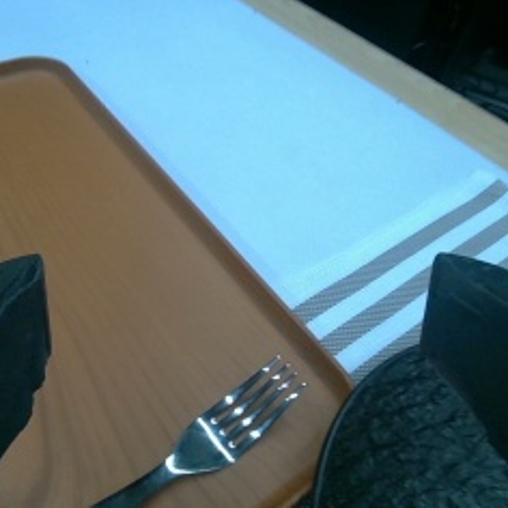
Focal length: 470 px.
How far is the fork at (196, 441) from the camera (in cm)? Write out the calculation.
True span ≈ 2.2 cm
Opposite edges: (185, 428), (218, 467)
Span in the image = sqrt((218 - 185)^2 + (467 - 428)^2) = 51 px
Distance from the camera = focal length * true span / span in the image = 470 * 2.2 / 51 = 20.3 cm
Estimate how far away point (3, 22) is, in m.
0.457
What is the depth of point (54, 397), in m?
0.220
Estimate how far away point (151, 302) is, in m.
0.257
